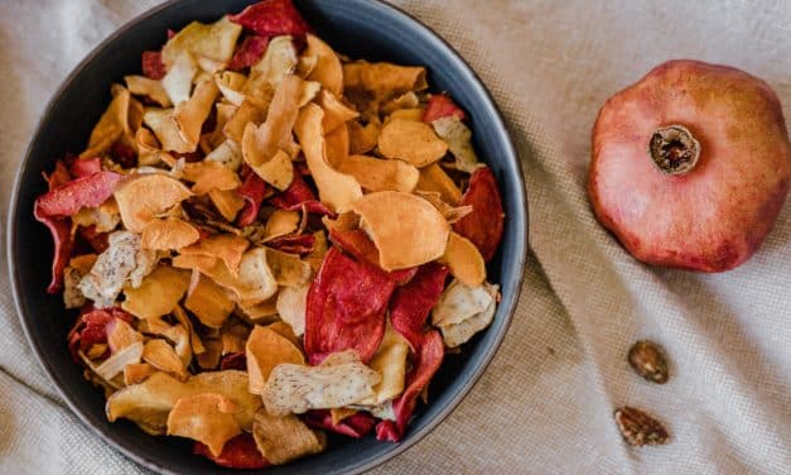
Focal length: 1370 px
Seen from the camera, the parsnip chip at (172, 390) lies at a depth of 0.547 m.
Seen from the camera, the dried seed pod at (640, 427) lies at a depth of 0.623 m.
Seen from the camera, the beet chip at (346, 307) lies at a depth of 0.540 m.
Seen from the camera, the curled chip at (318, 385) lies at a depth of 0.537 m.
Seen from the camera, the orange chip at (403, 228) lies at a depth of 0.537 m.
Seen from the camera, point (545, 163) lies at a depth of 0.618 m.
